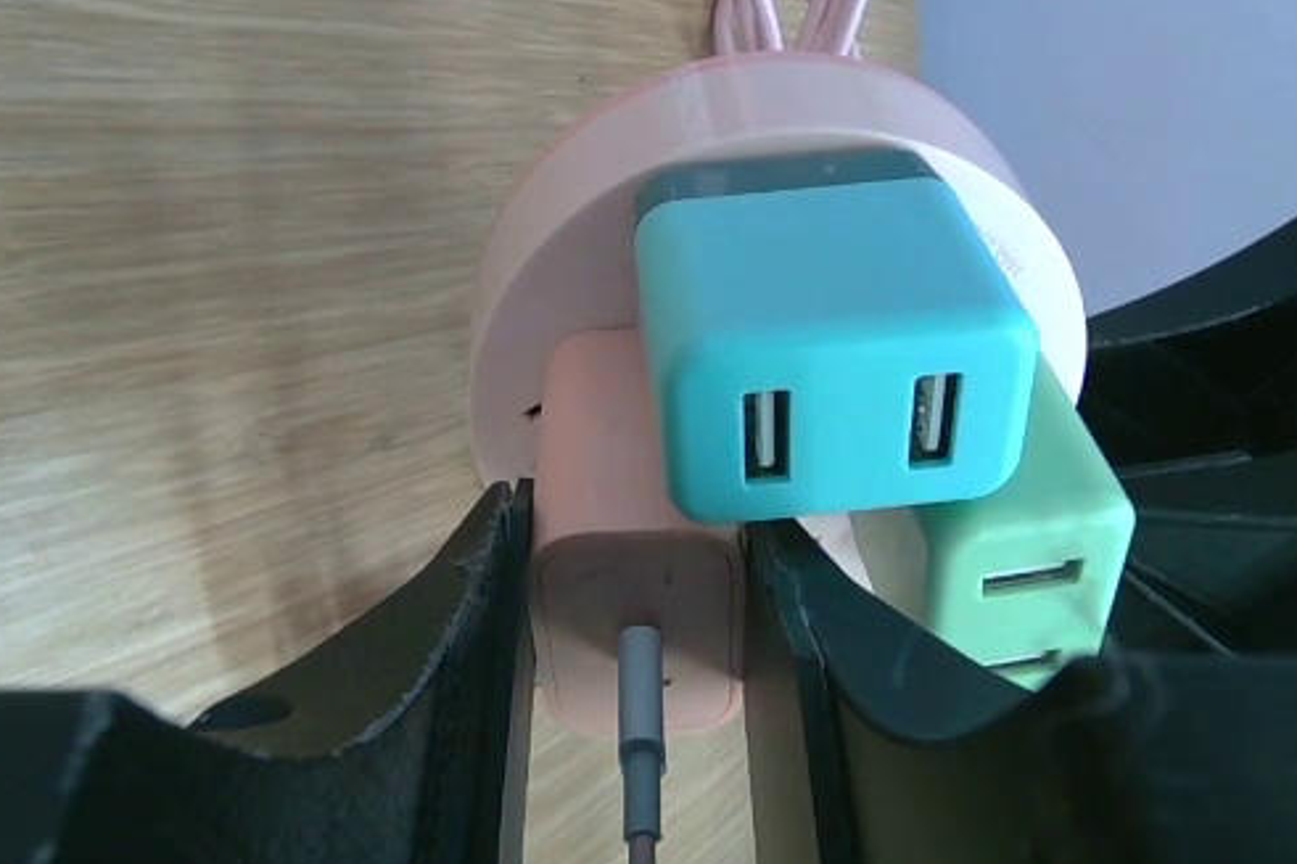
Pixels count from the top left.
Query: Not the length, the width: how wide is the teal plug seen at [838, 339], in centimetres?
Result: Roughly 3.9 centimetres.
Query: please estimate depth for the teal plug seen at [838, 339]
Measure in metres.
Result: The teal plug seen at [838, 339] sits about 0.104 metres away.
